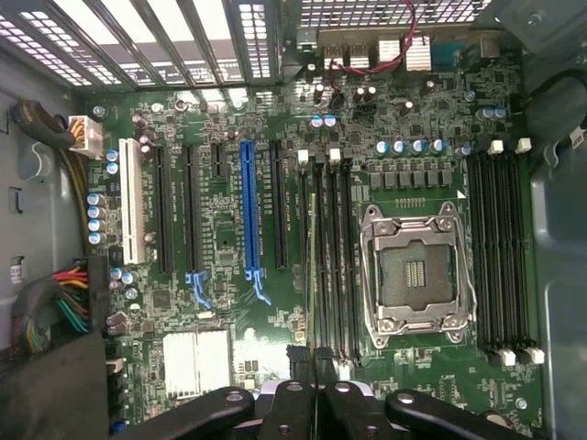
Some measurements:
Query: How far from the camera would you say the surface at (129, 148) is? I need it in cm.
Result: 24.4 cm
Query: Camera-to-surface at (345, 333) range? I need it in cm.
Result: 25.8 cm
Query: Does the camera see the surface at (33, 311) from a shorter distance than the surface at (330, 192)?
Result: Yes
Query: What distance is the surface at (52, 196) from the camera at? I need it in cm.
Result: 22.8 cm
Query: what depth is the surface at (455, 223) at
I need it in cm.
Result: 25.9 cm
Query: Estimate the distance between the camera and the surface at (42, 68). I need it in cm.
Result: 21.6 cm
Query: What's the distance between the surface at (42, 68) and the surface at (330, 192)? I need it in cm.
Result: 19.8 cm
